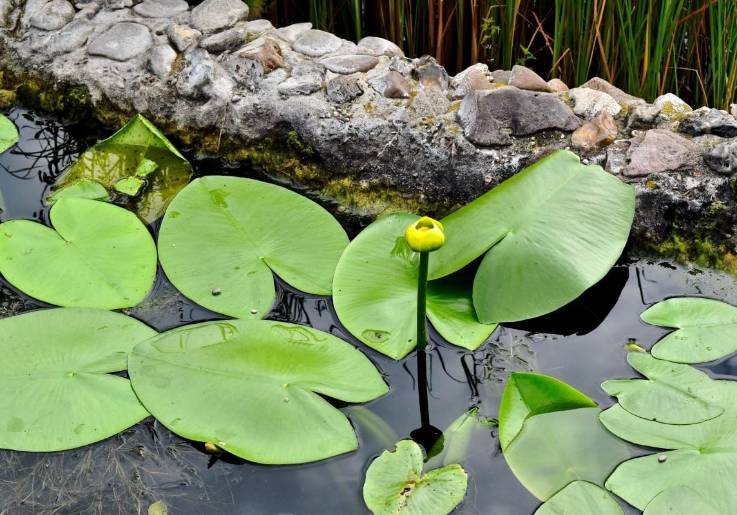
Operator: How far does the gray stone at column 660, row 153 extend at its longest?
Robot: Approximately 84mm.
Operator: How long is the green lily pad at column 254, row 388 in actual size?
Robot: Roughly 259mm at its longest.
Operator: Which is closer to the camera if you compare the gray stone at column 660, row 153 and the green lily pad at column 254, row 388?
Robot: It's the green lily pad.
